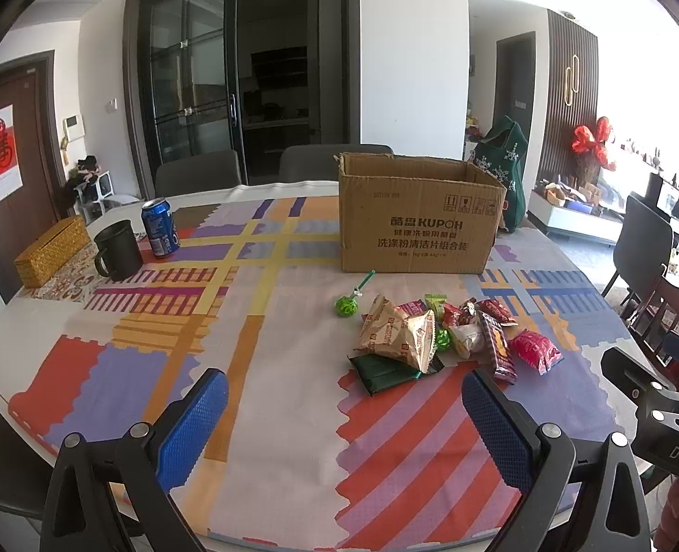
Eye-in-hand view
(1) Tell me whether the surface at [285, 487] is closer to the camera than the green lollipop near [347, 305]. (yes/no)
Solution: Yes.
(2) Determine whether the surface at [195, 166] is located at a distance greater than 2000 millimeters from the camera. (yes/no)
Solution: No.
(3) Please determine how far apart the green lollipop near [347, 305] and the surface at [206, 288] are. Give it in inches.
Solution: 8.5 inches.
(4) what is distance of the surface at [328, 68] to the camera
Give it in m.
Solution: 1.312 meters.
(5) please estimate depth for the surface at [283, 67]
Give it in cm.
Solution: 273.8 centimeters.
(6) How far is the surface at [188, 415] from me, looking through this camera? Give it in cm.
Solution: 7.3 centimeters.
